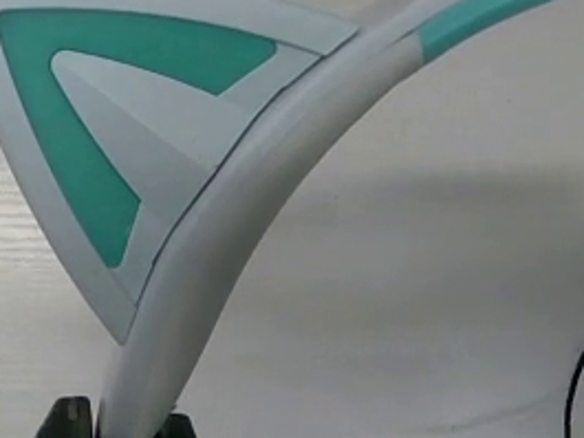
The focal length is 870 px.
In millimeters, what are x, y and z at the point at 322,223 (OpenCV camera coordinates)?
(12, 2, 381)

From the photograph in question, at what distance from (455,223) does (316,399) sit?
0.097 meters

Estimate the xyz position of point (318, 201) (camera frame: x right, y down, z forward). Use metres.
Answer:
(0.010, -0.007, 0.381)

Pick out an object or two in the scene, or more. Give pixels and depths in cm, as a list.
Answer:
- headband (340,56): 12.2 cm
- cat ear (109,100): 12.0 cm

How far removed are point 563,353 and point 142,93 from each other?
321mm

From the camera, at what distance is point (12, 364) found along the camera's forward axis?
35.2 cm

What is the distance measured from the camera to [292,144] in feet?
0.396

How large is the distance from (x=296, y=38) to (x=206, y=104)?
1.5 cm

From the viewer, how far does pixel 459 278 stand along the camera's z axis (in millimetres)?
391

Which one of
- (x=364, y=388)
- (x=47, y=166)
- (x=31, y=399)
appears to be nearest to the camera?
(x=47, y=166)

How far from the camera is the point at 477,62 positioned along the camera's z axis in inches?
15.67

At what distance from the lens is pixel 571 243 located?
0.402 meters

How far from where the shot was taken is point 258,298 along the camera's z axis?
37.4 cm

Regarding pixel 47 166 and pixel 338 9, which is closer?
pixel 47 166

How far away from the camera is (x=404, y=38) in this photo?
4.76 inches

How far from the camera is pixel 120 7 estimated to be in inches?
4.70

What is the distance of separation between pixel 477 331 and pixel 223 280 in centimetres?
28.6

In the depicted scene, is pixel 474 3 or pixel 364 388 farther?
pixel 364 388
